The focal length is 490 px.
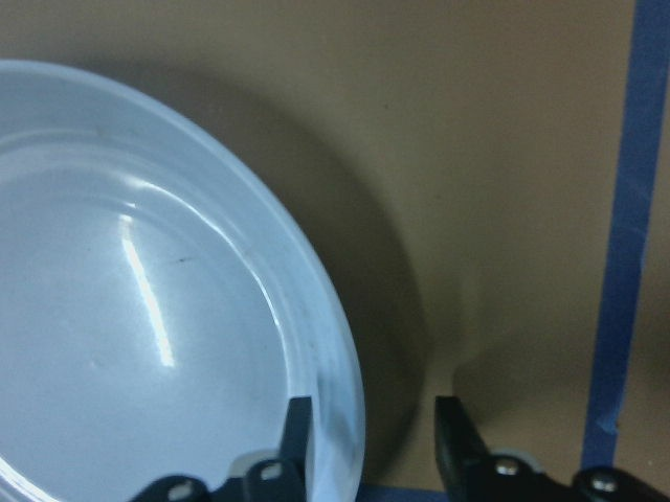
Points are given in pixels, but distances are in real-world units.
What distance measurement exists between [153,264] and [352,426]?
3.21 inches

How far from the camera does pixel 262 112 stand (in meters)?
0.144

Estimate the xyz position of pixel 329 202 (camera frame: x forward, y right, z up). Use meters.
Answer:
(0.147, -0.002, 0.015)

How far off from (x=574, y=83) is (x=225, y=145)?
0.099 m

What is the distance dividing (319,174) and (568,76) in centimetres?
7.2

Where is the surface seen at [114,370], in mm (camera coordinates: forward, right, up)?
(173, -79, -43)

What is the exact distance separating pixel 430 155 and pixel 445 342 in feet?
0.190

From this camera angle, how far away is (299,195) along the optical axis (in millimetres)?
148

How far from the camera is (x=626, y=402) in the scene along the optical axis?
0.147 meters

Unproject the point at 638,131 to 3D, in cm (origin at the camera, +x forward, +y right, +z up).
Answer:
(12.8, 7.9, 3.2)

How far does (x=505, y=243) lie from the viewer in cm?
14.2

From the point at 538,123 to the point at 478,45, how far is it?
26 mm

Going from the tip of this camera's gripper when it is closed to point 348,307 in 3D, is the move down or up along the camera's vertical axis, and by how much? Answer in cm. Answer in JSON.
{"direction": "up", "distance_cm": 4.0}

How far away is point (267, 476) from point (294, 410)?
0.117ft

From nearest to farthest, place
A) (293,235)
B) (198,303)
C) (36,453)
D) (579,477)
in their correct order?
(579,477)
(293,235)
(198,303)
(36,453)

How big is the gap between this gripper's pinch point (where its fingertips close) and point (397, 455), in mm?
15

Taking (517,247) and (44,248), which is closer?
(517,247)

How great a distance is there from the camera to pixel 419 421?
16.1 centimetres

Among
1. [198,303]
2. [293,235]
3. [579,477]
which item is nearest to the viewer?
[579,477]

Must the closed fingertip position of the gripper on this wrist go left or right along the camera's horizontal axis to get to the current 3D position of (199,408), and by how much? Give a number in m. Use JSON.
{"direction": "left", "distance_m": 0.060}

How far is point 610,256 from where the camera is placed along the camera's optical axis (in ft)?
0.451

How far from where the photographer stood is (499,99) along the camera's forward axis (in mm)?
132

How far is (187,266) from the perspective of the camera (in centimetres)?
15.6

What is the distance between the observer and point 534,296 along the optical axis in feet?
0.473

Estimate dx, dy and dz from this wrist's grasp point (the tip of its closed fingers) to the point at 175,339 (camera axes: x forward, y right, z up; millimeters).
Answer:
(5, -66, 28)

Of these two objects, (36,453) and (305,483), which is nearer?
(305,483)

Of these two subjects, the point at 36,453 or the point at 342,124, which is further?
the point at 36,453
